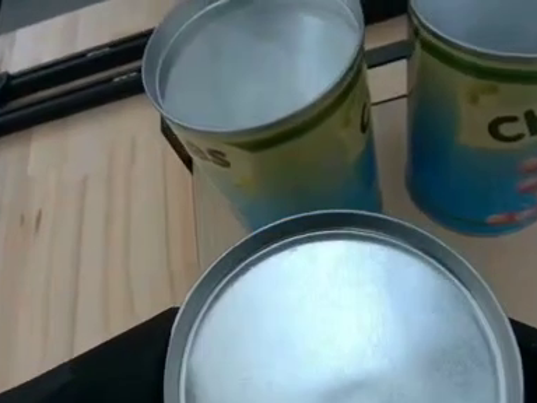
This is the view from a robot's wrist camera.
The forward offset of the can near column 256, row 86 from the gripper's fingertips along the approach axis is 0.043 metres.
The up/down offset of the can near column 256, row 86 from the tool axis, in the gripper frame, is 0.057 metres up.
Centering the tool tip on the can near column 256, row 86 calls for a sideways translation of 0.023 metres to the left.
